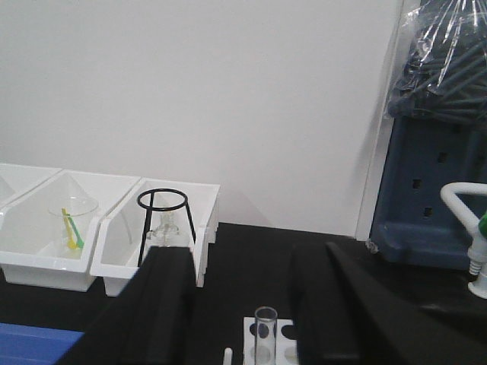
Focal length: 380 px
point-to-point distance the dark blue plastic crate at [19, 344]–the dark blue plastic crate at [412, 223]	67.4cm.
